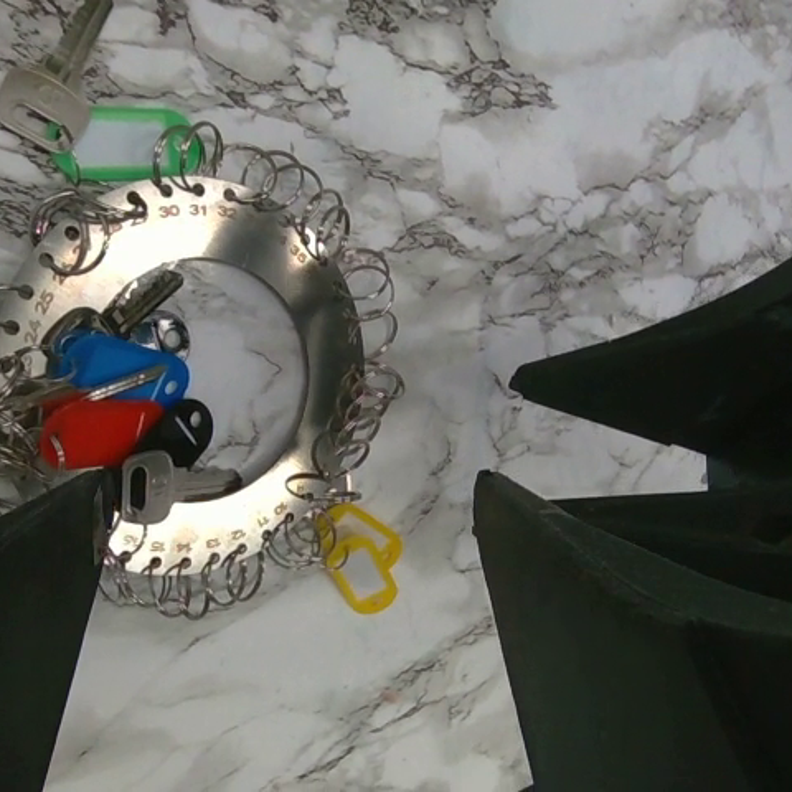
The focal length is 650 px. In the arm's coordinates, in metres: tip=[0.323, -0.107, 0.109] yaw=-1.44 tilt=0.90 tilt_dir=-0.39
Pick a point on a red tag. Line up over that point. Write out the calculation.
Red tag: at (84, 433)
Going straight down, the gripper lands at: (165, 432)
Error right in the image: about -0.029 m
Error up in the image: about 0.004 m
Image right, in the arm's axes = (cos(yaw), sin(yaw)) = (cos(-1.44), sin(-1.44)) = (0.130, -0.991)
Image up, in the arm's axes = (-sin(yaw), cos(yaw)) = (0.991, 0.130)
Move = error right * image right + error up * image up = -0.029 * (0.130, -0.991) + 0.004 * (0.991, 0.130) = (0.000, 0.029) m
New position = tip + move = (0.323, -0.107) + (0.000, 0.029) = (0.323, -0.078) m
Length of the move = sqrt(0.000^2 + 0.029^2) = 0.029 m
Lined up before moving (within 0.02 m)? 0.029 >= 0.02, so no
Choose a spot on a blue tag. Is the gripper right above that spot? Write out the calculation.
Blue tag: at (99, 358)
Going straight down, the gripper lands at: (165, 432)
Error right in the image: about -0.023 m
Error up in the image: about 0.026 m
Image right, in the arm's axes = (cos(yaw), sin(yaw)) = (cos(-1.44), sin(-1.44)) = (0.130, -0.991)
Image up, in the arm's axes = (-sin(yaw), cos(yaw)) = (0.991, 0.130)
Move = error right * image right + error up * image up = -0.023 * (0.130, -0.991) + 0.026 * (0.991, 0.130) = (0.023, 0.026) m
New position = tip + move = (0.323, -0.107) + (0.023, 0.026) = (0.346, -0.081) m
Length of the move = sqrt(0.023^2 + 0.026^2) = 0.035 m
Lined up (within 0.02 m)? 0.035 >= 0.02, so no
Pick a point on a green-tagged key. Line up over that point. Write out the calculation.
Green-tagged key: at (113, 149)
Going straight down, the gripper lands at: (165, 432)
Error right in the image: about -0.013 m
Error up in the image: about 0.092 m
Image right, in the arm's axes = (cos(yaw), sin(yaw)) = (cos(-1.44), sin(-1.44)) = (0.130, -0.991)
Image up, in the arm's axes = (-sin(yaw), cos(yaw)) = (0.991, 0.130)
Move = error right * image right + error up * image up = -0.013 * (0.130, -0.991) + 0.092 * (0.991, 0.130) = (0.089, 0.025) m
New position = tip + move = (0.323, -0.107) + (0.089, 0.025) = (0.412, -0.082) m
Length of the move = sqrt(0.089^2 + 0.025^2) = 0.092 m
Lined up before moving (within 0.02 m)? 0.092 >= 0.02, so no
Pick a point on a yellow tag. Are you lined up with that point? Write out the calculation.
Yellow tag: at (352, 551)
Going straight down, the gripper lands at: (165, 432)
Error right in the image: about 0.085 m
Error up in the image: about -0.062 m
Image right, in the arm's axes = (cos(yaw), sin(yaw)) = (cos(-1.44), sin(-1.44)) = (0.130, -0.991)
Image up, in the arm's axes = (-sin(yaw), cos(yaw)) = (0.991, 0.130)
Move = error right * image right + error up * image up = 0.085 * (0.130, -0.991) + (-0.062) * (0.991, 0.130) = (-0.050, -0.092) m
New position = tip + move = (0.323, -0.107) + (-0.050, -0.092) = (0.273, -0.199) m
Length of the move = sqrt((-0.050)^2 + (-0.092)^2) = 0.105 m
Lined up (within 0.02 m)? 0.105 >= 0.02, so no
